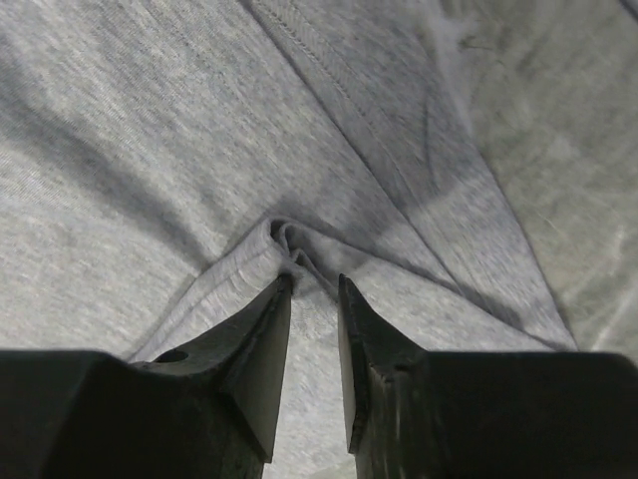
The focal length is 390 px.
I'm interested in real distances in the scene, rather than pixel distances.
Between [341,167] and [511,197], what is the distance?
63mm

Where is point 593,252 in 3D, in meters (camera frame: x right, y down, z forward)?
(0.107, 0.006, 0.155)

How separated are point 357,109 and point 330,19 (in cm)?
2.7

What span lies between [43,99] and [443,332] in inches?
7.10

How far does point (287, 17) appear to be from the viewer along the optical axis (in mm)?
109

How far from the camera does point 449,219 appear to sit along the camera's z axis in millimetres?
147

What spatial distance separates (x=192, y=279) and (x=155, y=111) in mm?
74

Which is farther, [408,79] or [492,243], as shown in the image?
[492,243]

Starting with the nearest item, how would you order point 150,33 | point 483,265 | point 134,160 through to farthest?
point 150,33, point 134,160, point 483,265

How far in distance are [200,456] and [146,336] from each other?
152mm

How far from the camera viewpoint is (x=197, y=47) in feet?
0.370

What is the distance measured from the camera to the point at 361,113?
0.408 ft

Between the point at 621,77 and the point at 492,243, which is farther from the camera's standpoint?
the point at 492,243

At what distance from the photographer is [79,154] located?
0.436 ft

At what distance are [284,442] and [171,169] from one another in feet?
0.649

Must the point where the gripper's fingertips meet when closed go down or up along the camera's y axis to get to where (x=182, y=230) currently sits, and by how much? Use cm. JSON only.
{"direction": "up", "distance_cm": 2.1}

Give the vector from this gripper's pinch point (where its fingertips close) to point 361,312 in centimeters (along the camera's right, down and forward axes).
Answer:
(1.5, 0.2, -4.3)

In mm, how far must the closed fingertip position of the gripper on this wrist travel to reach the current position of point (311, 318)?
26

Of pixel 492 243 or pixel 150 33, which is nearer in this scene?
pixel 150 33

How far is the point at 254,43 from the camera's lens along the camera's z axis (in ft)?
0.367

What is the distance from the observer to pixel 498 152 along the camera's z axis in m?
0.131

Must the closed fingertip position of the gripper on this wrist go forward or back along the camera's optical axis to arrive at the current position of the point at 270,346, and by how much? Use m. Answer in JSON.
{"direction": "back", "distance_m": 0.042}

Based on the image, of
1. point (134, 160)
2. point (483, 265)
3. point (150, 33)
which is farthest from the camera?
point (483, 265)

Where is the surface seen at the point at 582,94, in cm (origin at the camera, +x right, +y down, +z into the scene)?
(7.9, -4.4, 11.9)

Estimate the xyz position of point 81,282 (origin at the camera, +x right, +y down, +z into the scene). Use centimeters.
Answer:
(-10.9, 2.0, 17.3)

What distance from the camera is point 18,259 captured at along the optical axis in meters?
0.167

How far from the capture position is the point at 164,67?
117 millimetres
